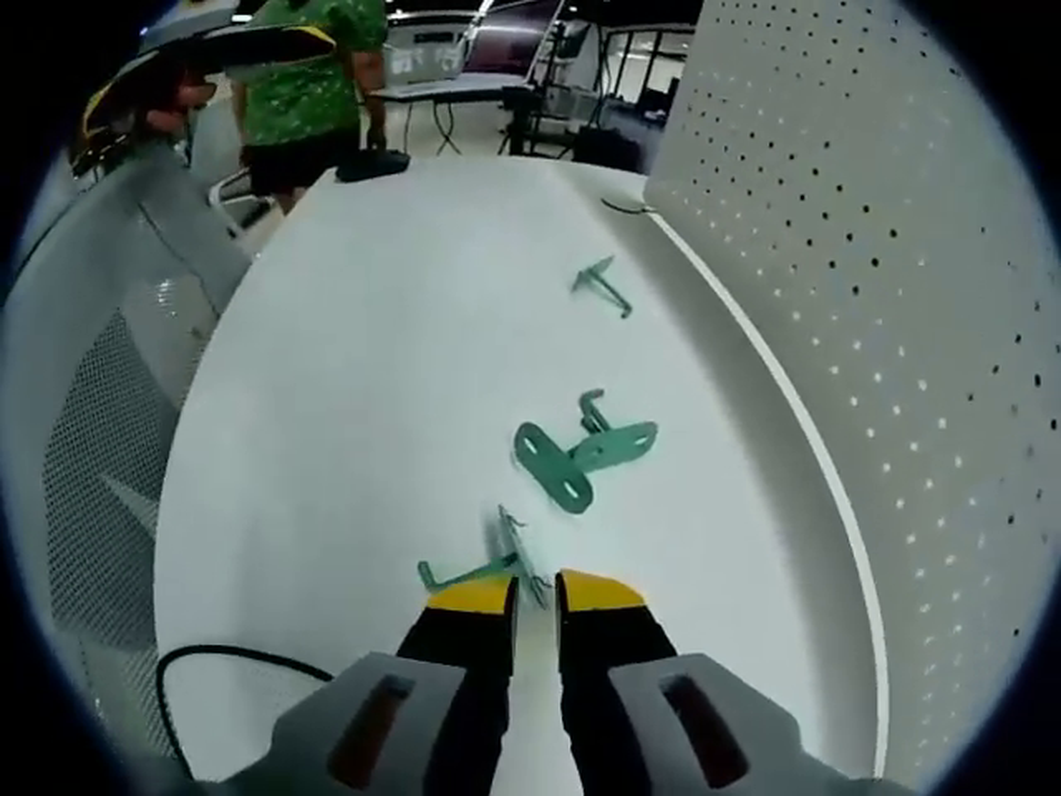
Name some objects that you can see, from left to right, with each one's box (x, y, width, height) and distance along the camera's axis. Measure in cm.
1. white folding table: [156, 158, 723, 636]; 15.5 cm
2. green metal hook: [418, 506, 134, 103]; 12.9 cm
3. green metal hook: [514, 423, 79, 91]; 14.5 cm
4. green metal hook: [569, 390, 89, 84]; 15.2 cm
5. green metal hook: [572, 255, 61, 63]; 23.9 cm

